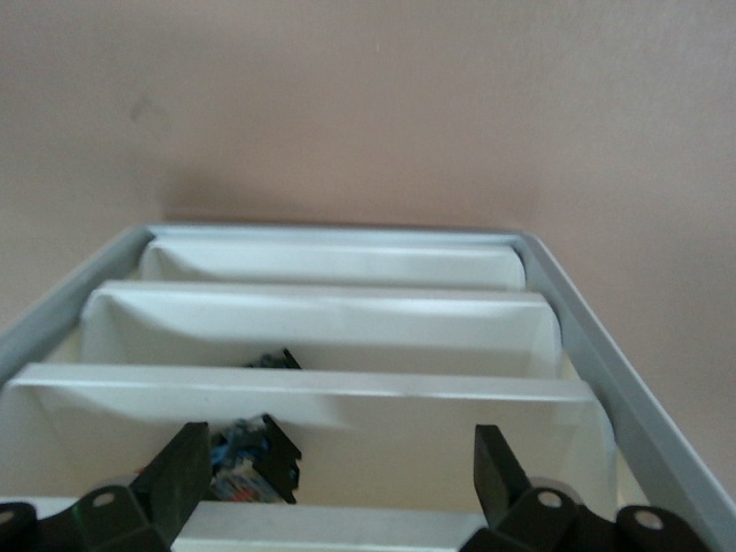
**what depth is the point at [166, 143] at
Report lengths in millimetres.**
About 295 millimetres

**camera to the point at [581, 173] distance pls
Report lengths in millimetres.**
About 291 millimetres

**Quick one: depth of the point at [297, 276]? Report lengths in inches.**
About 12.4 inches

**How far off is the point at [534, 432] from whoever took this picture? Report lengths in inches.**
About 7.6 inches

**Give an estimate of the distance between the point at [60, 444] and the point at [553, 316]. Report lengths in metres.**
About 0.249 metres

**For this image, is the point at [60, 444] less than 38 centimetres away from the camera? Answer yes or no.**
Yes

